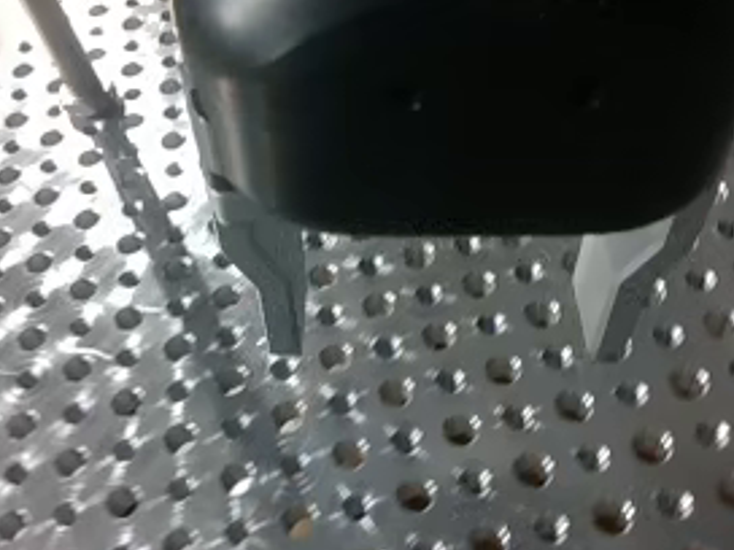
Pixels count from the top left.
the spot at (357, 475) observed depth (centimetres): 19.7
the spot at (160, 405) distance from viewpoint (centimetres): 21.8
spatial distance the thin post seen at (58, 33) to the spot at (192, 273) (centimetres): 9.4
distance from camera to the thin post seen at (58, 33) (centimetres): 27.0
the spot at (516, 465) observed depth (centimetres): 19.4
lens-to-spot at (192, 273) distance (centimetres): 24.4
